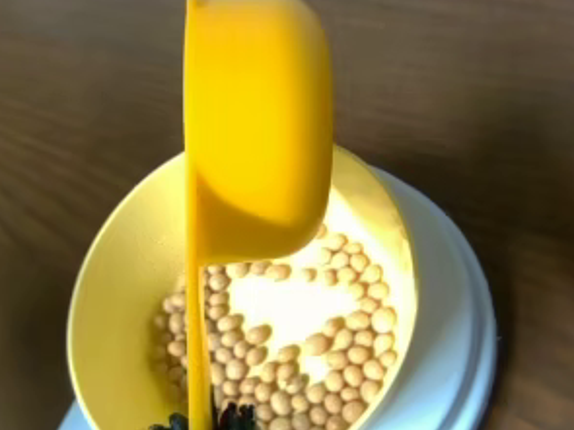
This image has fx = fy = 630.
### 0.5 metres — is point (92, 286) closer than that to the camera?
a: No
b: Yes
b

### 0.17 metres — is point (543, 191) closer than that to the camera?
a: No
b: Yes
a

### 0.6 metres — is point (51, 144) closer than that to the camera?
a: Yes
b: No
a

### 0.2 metres — is point (390, 35) closer than that to the camera?
a: Yes
b: No
b

### 0.66 metres — is point (24, 164) closer than that to the camera?
a: No
b: Yes
b

### 0.13 metres — is point (469, 215) closer than that to the camera?
a: Yes
b: No
b

